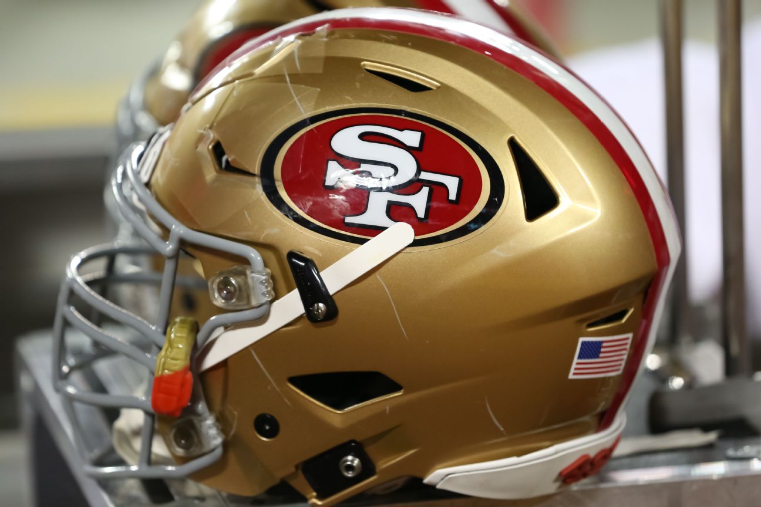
Query: How long is the helmet vent slot at (344,386), measured along its longest visible side?
Result: 64mm
Query: Which is bigger in real life, the american flag decal or the sf 49ers logo at (380,176)?
Result: The sf 49ers logo
